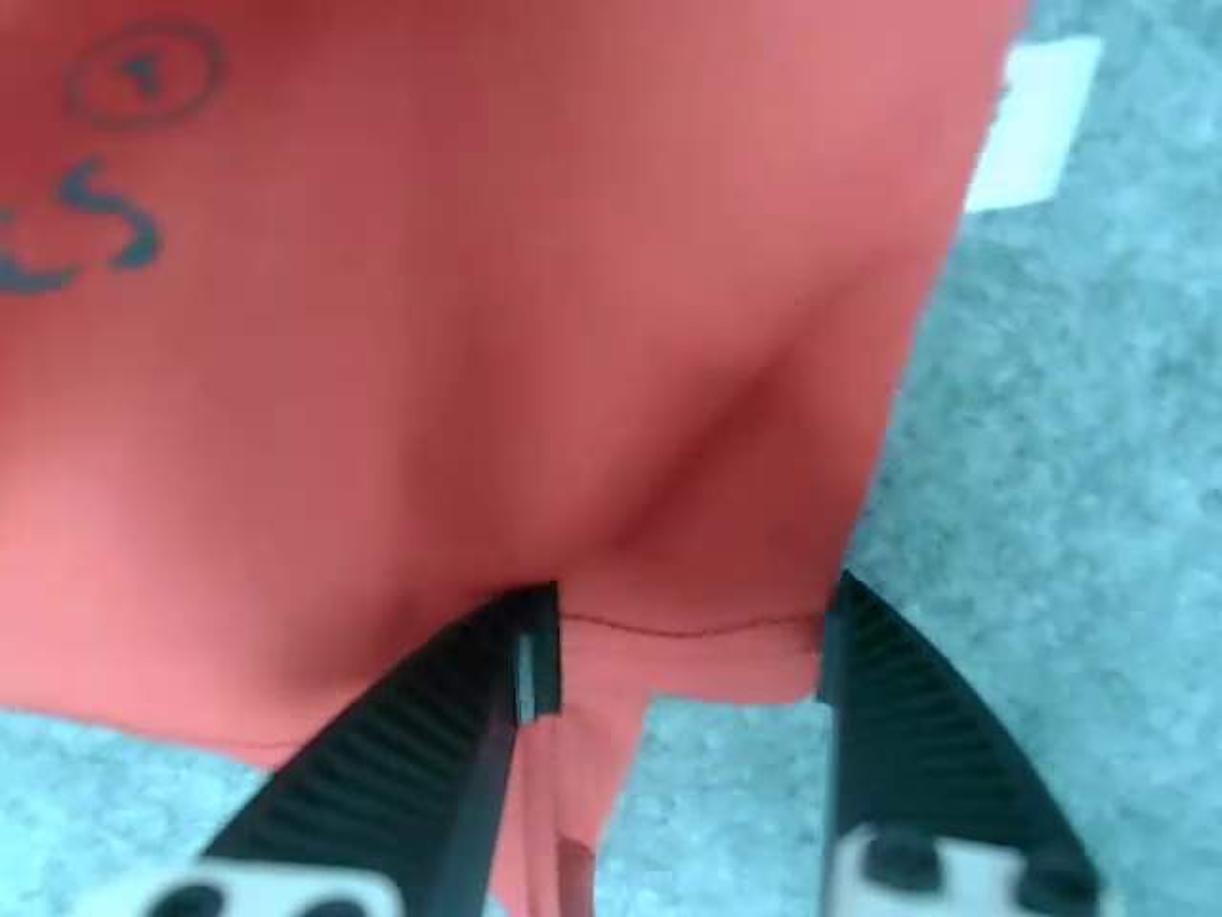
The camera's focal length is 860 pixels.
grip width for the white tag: 1.0 cm.
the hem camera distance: 12.5 cm.
